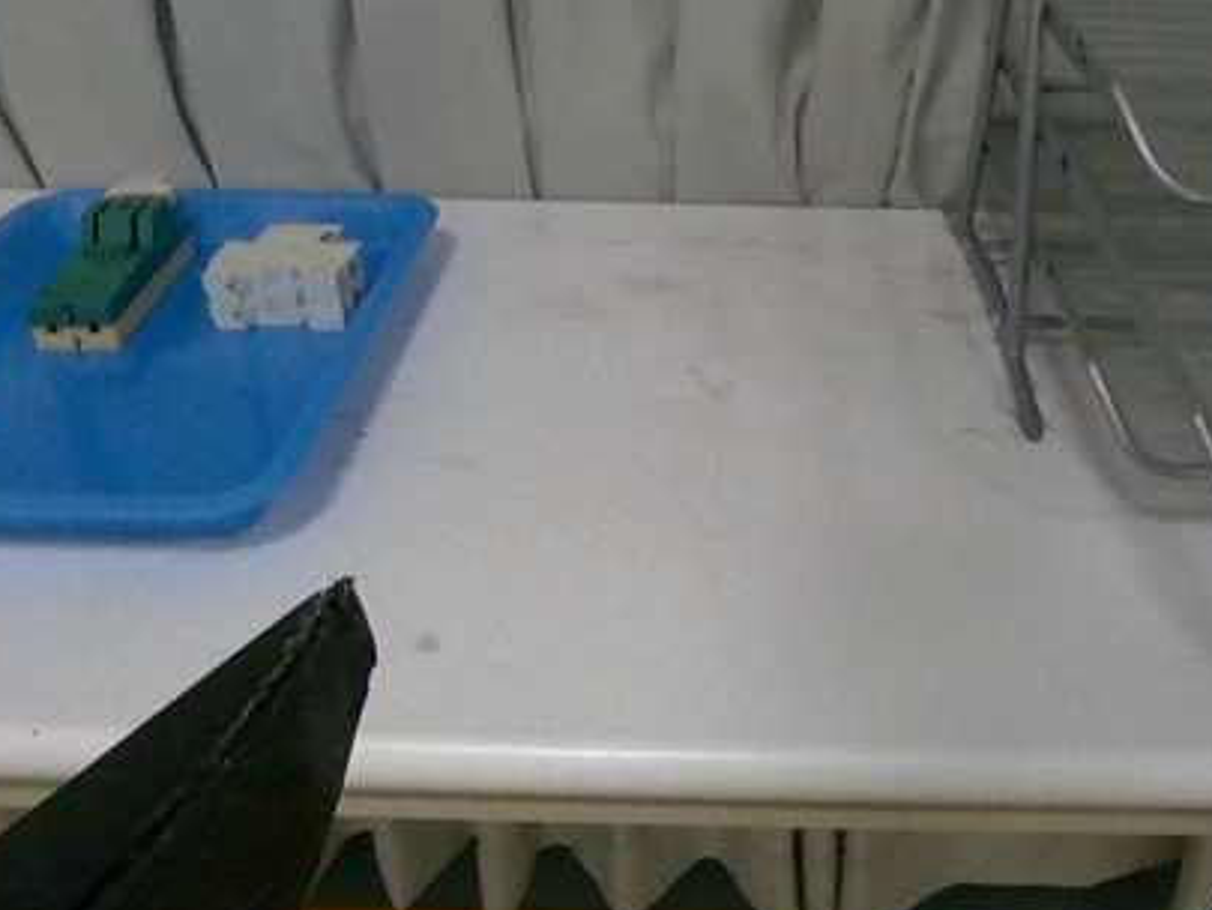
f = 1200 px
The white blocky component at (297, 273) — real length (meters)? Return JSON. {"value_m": 0.09}
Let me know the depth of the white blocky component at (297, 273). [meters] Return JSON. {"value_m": 0.64}
